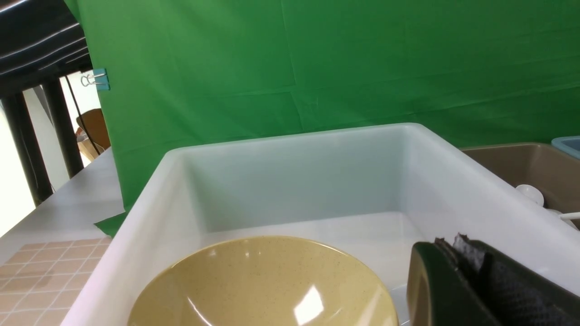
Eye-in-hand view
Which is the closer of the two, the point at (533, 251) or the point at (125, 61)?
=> the point at (533, 251)
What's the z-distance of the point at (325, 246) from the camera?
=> approximately 17.5 inches
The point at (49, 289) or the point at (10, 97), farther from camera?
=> the point at (10, 97)
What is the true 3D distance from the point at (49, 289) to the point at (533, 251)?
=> approximately 23.9 inches
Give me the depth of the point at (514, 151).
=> approximately 26.8 inches
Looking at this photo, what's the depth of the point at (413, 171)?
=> approximately 24.9 inches
